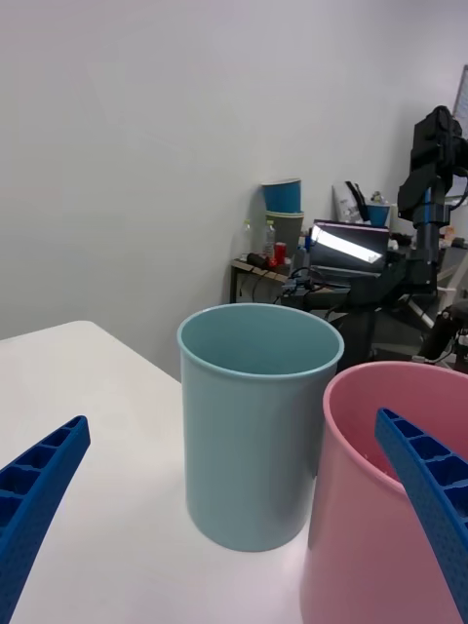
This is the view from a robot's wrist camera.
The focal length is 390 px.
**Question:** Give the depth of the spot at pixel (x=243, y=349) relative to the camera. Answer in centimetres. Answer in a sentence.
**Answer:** The camera is separated from the spot at pixel (x=243, y=349) by 46.7 centimetres.

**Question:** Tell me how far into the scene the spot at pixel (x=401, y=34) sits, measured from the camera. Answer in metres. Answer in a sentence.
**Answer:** In this image, the depth of the spot at pixel (x=401, y=34) is roughly 2.406 metres.

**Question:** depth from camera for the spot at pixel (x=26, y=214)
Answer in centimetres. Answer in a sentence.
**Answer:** The camera sees the spot at pixel (x=26, y=214) at a depth of 122.8 centimetres.

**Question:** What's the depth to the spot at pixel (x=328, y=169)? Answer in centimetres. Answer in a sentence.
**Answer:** Seen from the camera, the spot at pixel (x=328, y=169) lies at a depth of 228.6 centimetres.

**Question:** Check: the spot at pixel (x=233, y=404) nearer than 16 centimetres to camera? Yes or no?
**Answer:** no

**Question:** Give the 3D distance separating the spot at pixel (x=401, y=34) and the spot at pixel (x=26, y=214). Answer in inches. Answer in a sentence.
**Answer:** Measured in 3D, the distance from the spot at pixel (x=401, y=34) to the spot at pixel (x=26, y=214) is 100.8 inches.

